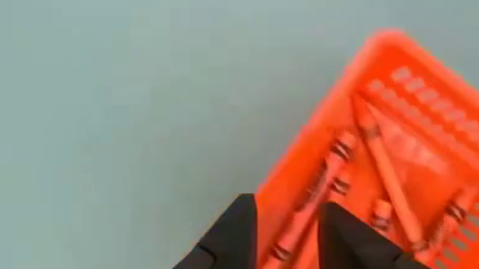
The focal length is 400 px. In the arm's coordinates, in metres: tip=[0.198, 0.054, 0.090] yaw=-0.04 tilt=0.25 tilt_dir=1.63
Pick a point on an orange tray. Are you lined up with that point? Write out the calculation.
Orange tray: pixel (431, 174)
Spot straight below the gripper: (280, 166)
Offset right in the image ≈ 0.076 m
Offset up in the image ≈ -0.004 m
Image right, in the arm's axes = (cos(yaw), sin(yaw)) = (cos(-0.04), sin(-0.04)) = (0.999, -0.040)
Image up, in the arm's axes = (-sin(yaw), cos(yaw)) = (0.040, 0.999)
Move = offset right * image right + offset up * image up = 0.076 * (0.999, -0.040) + (-0.004) * (0.040, 0.999) = (0.076, -0.007) m
Goal = tip + move = (0.198, 0.054) + (0.076, -0.007) = (0.274, 0.047) m
Length of the move = sqrt(0.076^2 + (-0.007)^2) = 0.076 m
Lined up (within 0.02 m)? 0.076 >= 0.02, so no
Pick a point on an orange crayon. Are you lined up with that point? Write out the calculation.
Orange crayon: pixel (308, 217)
Spot straight below the gripper: (280, 166)
Offset right in the image ≈ 0.014 m
Offset up in the image ≈ -0.023 m
Image right, in the arm's axes = (cos(yaw), sin(yaw)) = (cos(-0.04), sin(-0.04)) = (0.999, -0.040)
Image up, in the arm's axes = (-sin(yaw), cos(yaw)) = (0.040, 0.999)
Move = offset right * image right + offset up * image up = 0.014 * (0.999, -0.040) + (-0.023) * (0.040, 0.999) = (0.013, -0.024) m
Goal = tip + move = (0.198, 0.054) + (0.013, -0.024) = (0.211, 0.030) m
Length of the move = sqrt(0.013^2 + (-0.024)^2) = 0.027 m
Lined up (within 0.02 m)? 0.027 >= 0.02, so no
